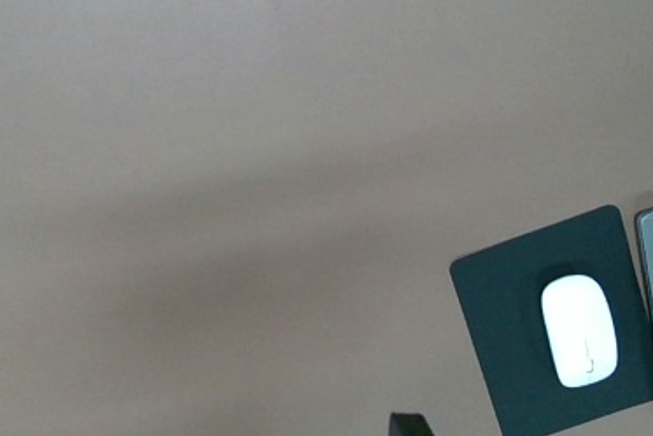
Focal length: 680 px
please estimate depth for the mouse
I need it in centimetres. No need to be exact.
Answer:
around 62cm
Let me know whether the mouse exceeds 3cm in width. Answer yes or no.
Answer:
yes
